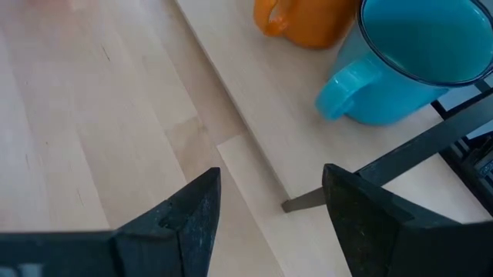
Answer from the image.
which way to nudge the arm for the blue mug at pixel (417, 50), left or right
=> Right.
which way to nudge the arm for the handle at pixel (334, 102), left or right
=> Right.
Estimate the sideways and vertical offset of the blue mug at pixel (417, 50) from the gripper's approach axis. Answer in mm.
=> 159 millimetres to the right / 52 millimetres up.
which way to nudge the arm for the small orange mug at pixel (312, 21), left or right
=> Right.
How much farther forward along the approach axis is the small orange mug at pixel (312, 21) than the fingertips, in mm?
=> 189 millimetres.
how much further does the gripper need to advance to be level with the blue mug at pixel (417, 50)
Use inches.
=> 6.6 inches.
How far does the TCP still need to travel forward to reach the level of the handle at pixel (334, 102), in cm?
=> 11.9 centimetres.
